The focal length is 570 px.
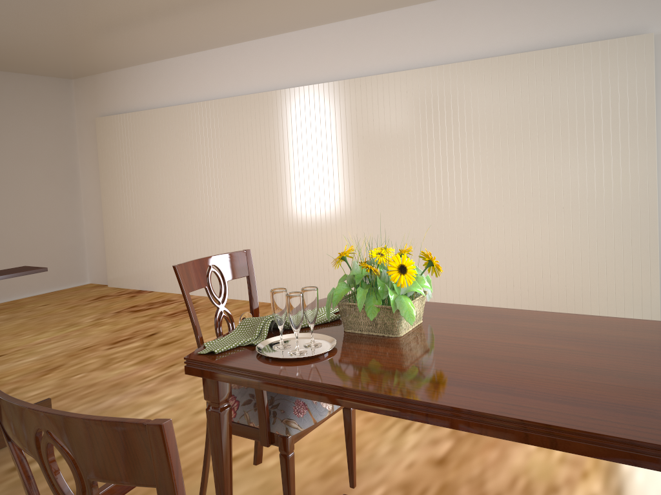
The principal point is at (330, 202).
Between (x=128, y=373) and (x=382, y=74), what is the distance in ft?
9.35

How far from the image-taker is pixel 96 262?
680cm

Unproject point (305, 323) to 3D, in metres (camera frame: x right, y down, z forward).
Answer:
(-0.07, 0.34, 1.60)

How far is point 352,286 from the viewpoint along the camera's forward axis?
1.58 metres

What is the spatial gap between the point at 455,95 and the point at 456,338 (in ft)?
10.1

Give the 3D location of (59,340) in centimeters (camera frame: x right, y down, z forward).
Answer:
(-211, 108, 443)

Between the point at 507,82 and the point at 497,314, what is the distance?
2775 millimetres

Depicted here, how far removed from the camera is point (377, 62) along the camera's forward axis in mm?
4632

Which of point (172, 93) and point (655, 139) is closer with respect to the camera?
point (655, 139)

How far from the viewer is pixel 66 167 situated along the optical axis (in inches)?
264

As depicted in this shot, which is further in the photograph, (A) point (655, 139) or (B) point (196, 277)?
(A) point (655, 139)

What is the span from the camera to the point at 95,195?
22.0 feet

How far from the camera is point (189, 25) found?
467cm

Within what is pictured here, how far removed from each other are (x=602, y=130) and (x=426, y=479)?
2589 mm

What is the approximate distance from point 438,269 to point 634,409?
0.63m

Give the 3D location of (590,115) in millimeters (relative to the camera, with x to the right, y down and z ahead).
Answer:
(1711, -569, 3758)

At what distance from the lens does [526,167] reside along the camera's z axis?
13.1 feet

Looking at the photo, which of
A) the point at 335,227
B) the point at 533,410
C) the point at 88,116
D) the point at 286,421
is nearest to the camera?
the point at 533,410

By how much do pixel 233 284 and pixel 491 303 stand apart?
253cm

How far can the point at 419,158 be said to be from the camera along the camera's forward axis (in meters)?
4.43

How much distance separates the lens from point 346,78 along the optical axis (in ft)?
15.8

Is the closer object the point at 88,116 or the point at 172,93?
the point at 172,93

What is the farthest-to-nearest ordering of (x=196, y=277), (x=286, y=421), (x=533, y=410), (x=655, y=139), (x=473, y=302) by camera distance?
(x=473, y=302) → (x=655, y=139) → (x=196, y=277) → (x=286, y=421) → (x=533, y=410)
